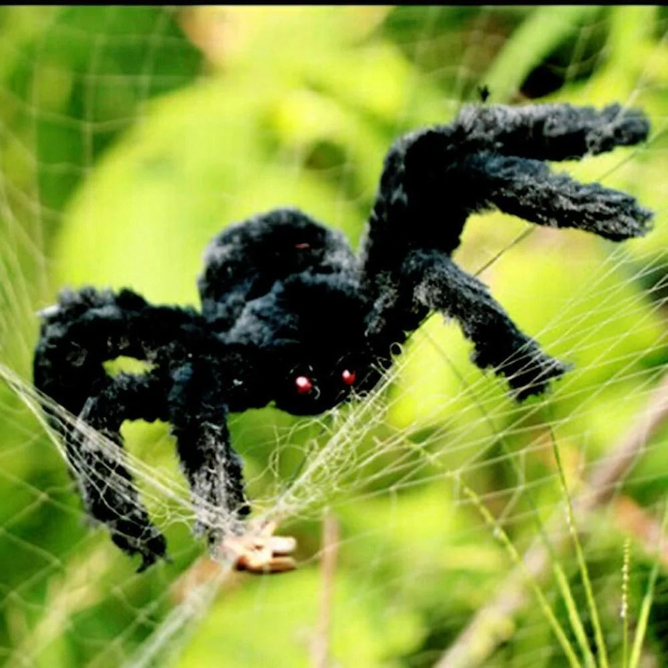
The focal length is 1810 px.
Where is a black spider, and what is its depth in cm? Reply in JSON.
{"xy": [319, 305], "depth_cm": 74.2}
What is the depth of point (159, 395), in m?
0.72
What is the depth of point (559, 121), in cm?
72.9
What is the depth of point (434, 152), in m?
0.75
